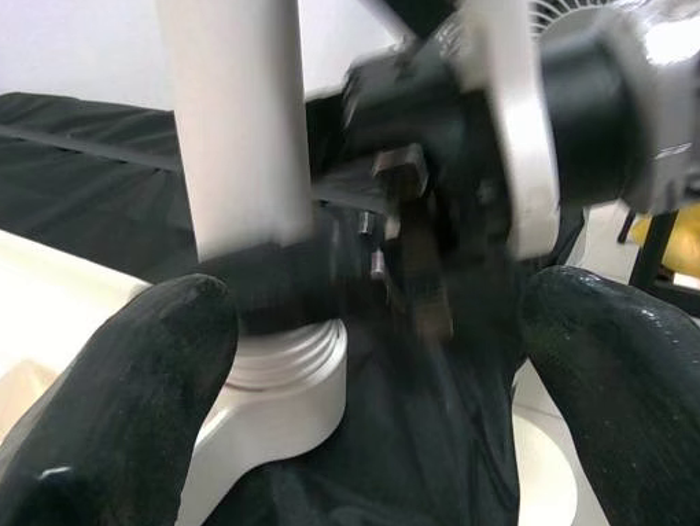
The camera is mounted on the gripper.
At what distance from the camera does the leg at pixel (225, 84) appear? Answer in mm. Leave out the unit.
141
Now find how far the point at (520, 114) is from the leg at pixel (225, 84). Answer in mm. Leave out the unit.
74
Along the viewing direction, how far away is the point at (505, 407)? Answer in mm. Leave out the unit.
198
